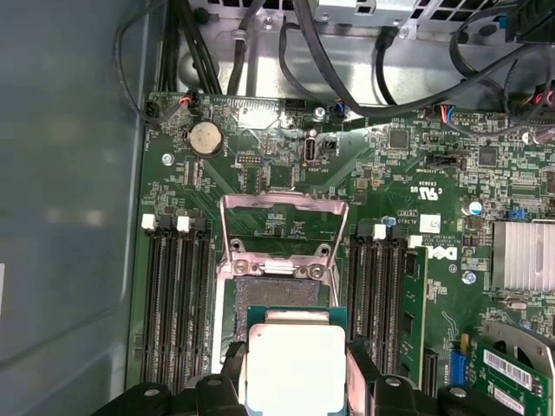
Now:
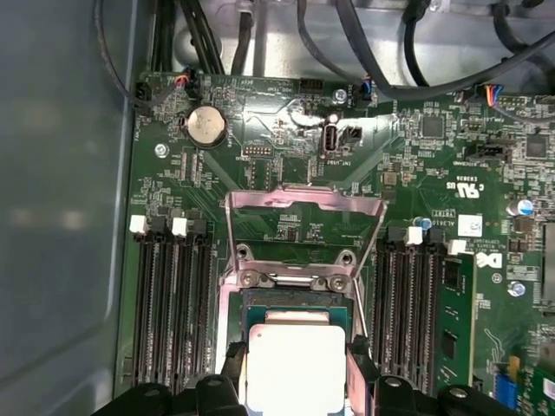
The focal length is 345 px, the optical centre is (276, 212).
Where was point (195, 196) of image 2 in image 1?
[196, 198]
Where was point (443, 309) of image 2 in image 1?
[404, 294]
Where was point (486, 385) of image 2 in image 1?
[442, 358]
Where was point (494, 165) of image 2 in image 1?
[451, 172]
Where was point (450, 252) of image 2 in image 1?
[409, 246]
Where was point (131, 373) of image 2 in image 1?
[141, 347]
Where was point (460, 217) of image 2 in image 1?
[422, 216]
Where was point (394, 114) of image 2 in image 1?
[365, 129]
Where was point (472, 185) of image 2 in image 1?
[432, 189]
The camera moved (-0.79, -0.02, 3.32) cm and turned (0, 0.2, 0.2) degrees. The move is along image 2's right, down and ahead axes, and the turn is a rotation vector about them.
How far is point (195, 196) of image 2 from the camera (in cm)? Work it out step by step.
Same point in image 1: (196, 198)
Lens distortion: small
With the camera's turn undone = (196, 198) rotated by (0, -0.2, -0.2) degrees = (195, 198)
Parallax in y = 198 - 196 = 2 px, too small to triangulate
Depth by eye ≈ 18.5 cm
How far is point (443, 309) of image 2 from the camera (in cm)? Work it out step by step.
Same point in image 1: (404, 294)
Lens distortion: small
With the camera's turn undone = (404, 294) rotated by (0, -0.2, -0.2) degrees = (403, 293)
Parallax in x = 403 - 443 = -40 px
Pixels from centre = 403 - 276 = 127 px
Depth = (focal length * move right - pixels from centre * move ahead) / parallax = (345 * (-0.79) - 127 * 3.32) / (-40) = (-272.55 - 421.64) / (-40) = -694.19 / (-40) = 17.4 cm
